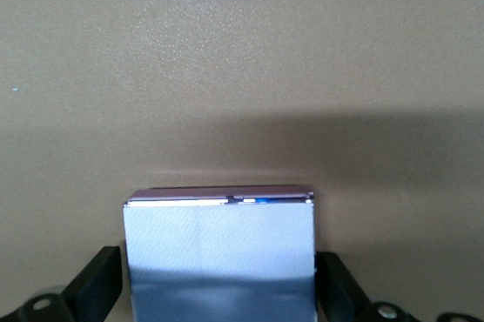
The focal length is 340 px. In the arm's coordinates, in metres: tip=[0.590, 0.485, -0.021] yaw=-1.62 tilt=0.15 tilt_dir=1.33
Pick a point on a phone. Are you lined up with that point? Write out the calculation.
Phone: pixel (220, 264)
Going straight down, the gripper lands at: (223, 257)
Error right in the picture ≈ 0.005 m
Error up in the picture ≈ 0.012 m, after correcting for the viewing angle (in raw pixels, the point is below the landing spot)
Picture right, in the arm's axes = (cos(yaw), sin(yaw)) = (cos(-1.62), sin(-1.62)) = (-0.049, -0.999)
Picture up, in the arm's axes = (-sin(yaw), cos(yaw)) = (0.999, -0.049)
Move = error right * picture right + error up * picture up = 0.005 * (-0.049, -0.999) + 0.012 * (0.999, -0.049) = (0.012, -0.006) m
Goal = tip + move = (0.590, 0.485) + (0.012, -0.006) = (0.602, 0.479) m
Distance to move = sqrt(0.012^2 + (-0.006)^2) = 0.013 m
Lined up (within 0.02 m)? 0.013 < 0.02, so yes
